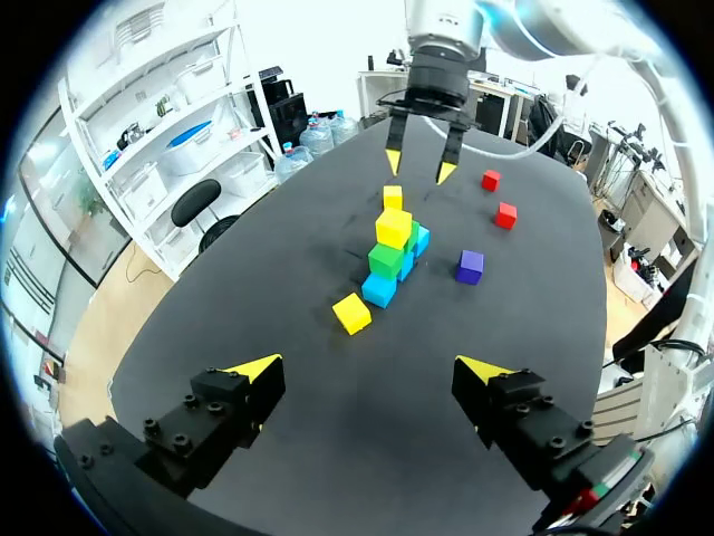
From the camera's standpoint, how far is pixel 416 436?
192mm

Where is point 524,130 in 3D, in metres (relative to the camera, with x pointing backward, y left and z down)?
(-1.751, -1.690, -1.541)

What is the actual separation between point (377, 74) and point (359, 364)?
9.502ft

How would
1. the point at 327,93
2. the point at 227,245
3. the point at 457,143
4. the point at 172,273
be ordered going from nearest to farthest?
the point at 457,143
the point at 227,245
the point at 172,273
the point at 327,93

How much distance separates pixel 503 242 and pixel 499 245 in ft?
0.04

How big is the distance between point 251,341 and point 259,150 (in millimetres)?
1941

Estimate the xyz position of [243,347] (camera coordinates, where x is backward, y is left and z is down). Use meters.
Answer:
(-0.263, 0.160, 0.096)

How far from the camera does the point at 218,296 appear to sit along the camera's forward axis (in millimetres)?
313

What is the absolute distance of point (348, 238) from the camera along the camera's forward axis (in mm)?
356

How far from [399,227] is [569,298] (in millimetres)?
286

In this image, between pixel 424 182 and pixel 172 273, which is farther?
pixel 172 273

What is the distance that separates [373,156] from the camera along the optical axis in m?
0.51

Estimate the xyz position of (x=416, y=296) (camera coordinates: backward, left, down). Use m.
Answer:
(-0.288, -0.061, 0.029)

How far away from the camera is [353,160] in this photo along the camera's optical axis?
1.659 ft

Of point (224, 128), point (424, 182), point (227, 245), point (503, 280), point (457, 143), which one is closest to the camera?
point (457, 143)

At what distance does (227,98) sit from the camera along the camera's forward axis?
4.012ft

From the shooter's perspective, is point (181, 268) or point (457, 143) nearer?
point (457, 143)

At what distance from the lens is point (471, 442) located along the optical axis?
17.9cm

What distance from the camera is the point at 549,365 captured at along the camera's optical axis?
0.689 ft

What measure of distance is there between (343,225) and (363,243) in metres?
0.06

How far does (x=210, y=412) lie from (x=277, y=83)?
6.593ft

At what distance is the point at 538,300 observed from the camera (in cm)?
26.3

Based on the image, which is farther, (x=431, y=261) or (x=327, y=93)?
(x=327, y=93)
